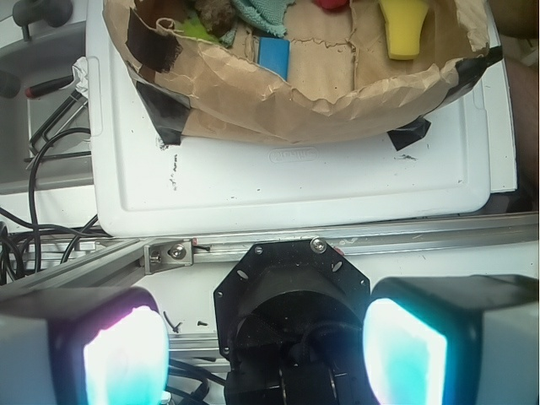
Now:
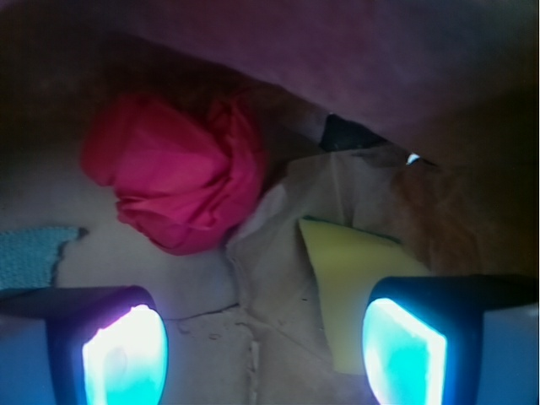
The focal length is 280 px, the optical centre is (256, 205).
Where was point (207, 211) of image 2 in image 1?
out of view
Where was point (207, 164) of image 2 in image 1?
out of view
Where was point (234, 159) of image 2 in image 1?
out of view
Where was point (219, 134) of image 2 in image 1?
out of view
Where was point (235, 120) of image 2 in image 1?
out of view
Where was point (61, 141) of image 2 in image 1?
out of view
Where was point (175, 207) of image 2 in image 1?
out of view
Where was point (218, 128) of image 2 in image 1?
out of view
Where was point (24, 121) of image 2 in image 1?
out of view
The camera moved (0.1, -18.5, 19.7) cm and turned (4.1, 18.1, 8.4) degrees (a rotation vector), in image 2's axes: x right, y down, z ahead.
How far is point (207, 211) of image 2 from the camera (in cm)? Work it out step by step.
In image 1: out of view, so can't triangulate
Depth by eye ~ 7.4 cm
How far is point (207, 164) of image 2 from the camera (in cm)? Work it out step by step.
In image 1: out of view, so can't triangulate
Depth by eye ~ 7.1 cm
